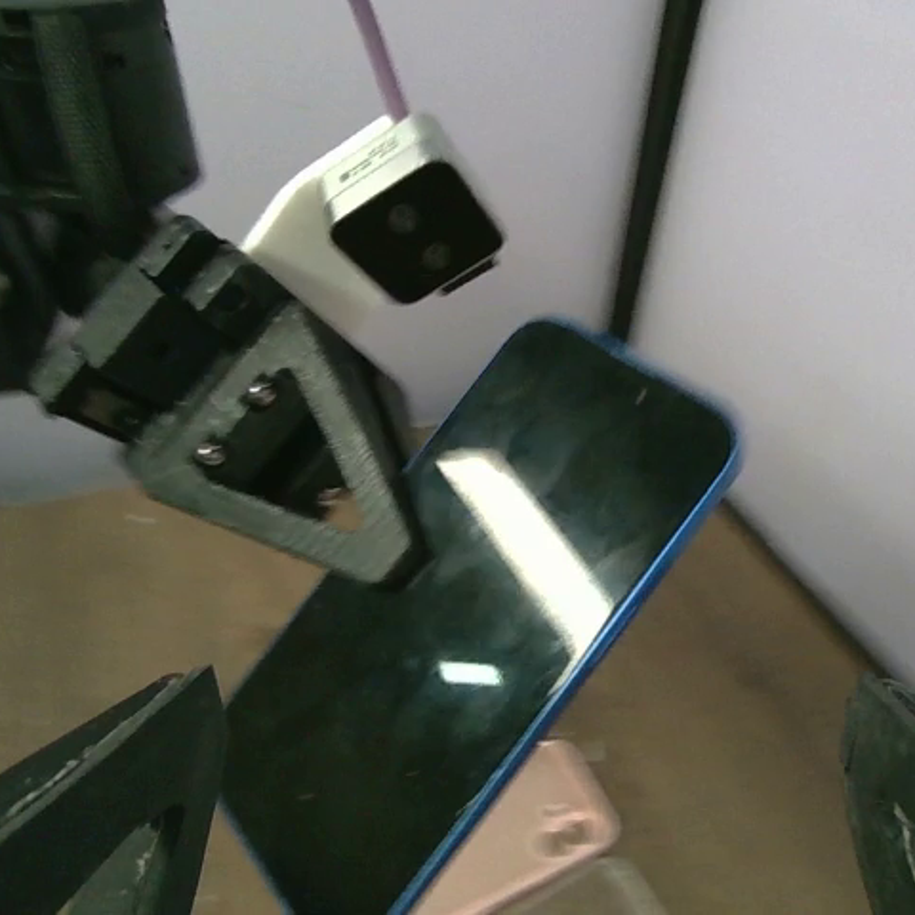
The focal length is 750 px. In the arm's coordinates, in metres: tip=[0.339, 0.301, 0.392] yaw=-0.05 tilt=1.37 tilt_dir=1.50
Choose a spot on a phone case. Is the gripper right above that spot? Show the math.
Phone case: pixel (553, 820)
Where the gripper would land: below the picture
Gap right in the picture: about 0.048 m
Gap up in the picture: about 0.181 m
Picture right, in the arm's axes = (cos(yaw), sin(yaw)) = (cos(-0.05), sin(-0.05)) = (0.999, -0.050)
Picture up, in the arm's axes = (-sin(yaw), cos(yaw)) = (0.050, 0.999)
Move = gap right * picture right + gap up * picture up = 0.048 * (0.999, -0.050) + 0.181 * (0.050, 0.999) = (0.057, 0.178) m
Target = tip + move = (0.339, 0.301) + (0.057, 0.178) = (0.396, 0.479) m
Distance to move = sqrt(0.057^2 + 0.178^2) = 0.187 m
Lined up (within 0.02 m)? 0.187 >= 0.02, so no
